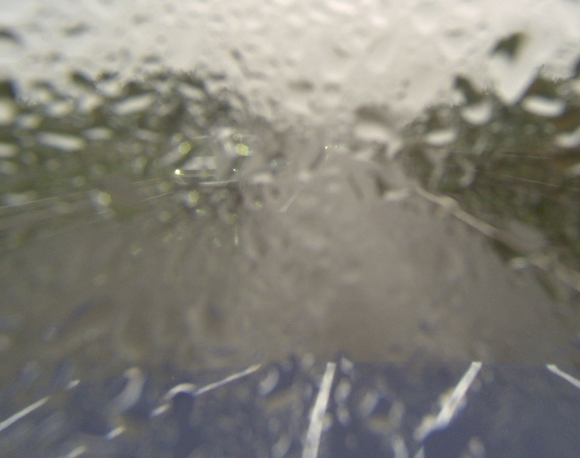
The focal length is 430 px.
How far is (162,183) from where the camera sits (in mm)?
21588

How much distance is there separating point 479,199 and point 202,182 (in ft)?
24.4

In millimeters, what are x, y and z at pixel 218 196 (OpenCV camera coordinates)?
(-1865, -945, 11757)

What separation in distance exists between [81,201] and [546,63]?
7393cm

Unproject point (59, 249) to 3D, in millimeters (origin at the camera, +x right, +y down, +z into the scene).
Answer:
(-3792, 254, 7766)

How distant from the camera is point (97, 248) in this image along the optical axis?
7787 millimetres

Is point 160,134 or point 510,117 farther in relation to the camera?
point 510,117

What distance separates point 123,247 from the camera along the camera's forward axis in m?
7.68

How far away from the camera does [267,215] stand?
8605mm

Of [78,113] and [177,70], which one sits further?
[177,70]

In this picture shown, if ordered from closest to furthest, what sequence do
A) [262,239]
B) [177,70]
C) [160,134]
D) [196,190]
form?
[262,239], [196,190], [160,134], [177,70]

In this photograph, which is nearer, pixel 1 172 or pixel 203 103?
pixel 1 172

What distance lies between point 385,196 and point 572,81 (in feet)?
199

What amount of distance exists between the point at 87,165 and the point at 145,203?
1848 cm

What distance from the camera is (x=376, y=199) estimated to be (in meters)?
11.9

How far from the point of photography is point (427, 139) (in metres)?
22.8

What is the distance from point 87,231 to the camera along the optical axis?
30.9ft

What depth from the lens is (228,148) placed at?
1383 cm

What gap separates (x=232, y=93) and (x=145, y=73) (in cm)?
2257

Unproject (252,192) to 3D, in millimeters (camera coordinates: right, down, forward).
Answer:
(-1135, -1211, 13696)

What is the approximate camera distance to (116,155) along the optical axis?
34.2 m

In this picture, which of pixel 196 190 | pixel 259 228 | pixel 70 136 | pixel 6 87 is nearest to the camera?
pixel 259 228

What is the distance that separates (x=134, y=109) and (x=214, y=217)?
126 feet
